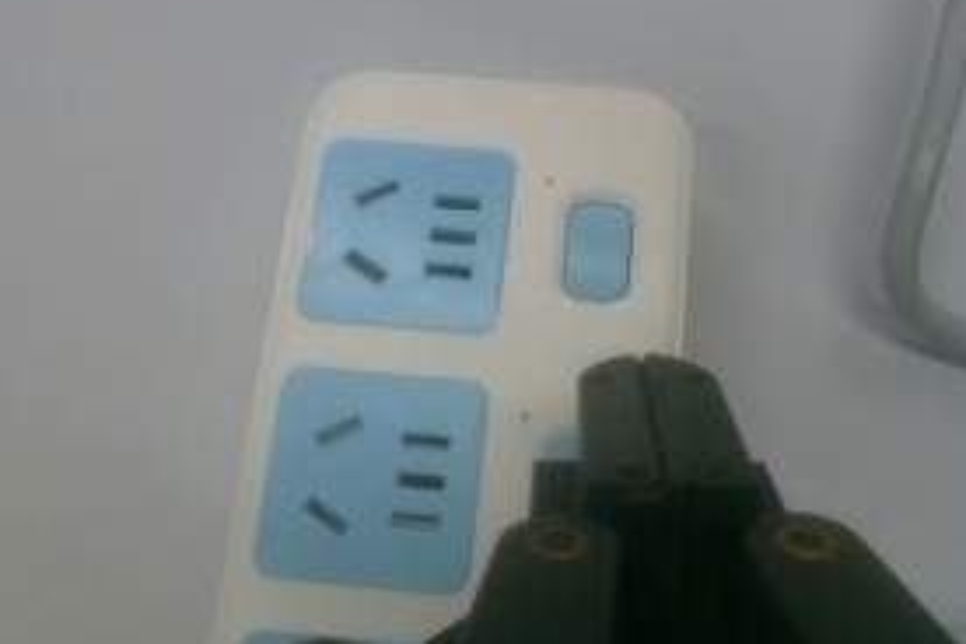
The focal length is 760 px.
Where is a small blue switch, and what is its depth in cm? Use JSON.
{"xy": [596, 243], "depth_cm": 13.2}
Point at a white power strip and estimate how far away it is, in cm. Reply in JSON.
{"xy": [484, 257], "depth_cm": 13.1}
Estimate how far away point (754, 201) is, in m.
0.164
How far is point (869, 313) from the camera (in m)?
0.159
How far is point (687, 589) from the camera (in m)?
0.079
